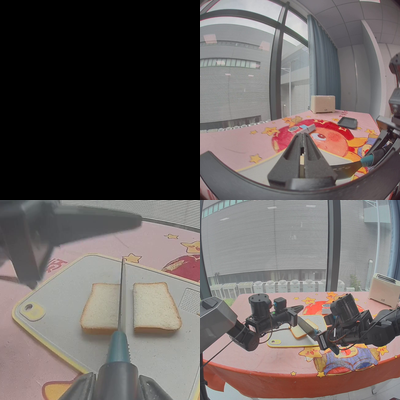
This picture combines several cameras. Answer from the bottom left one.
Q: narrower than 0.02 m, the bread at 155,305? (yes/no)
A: no
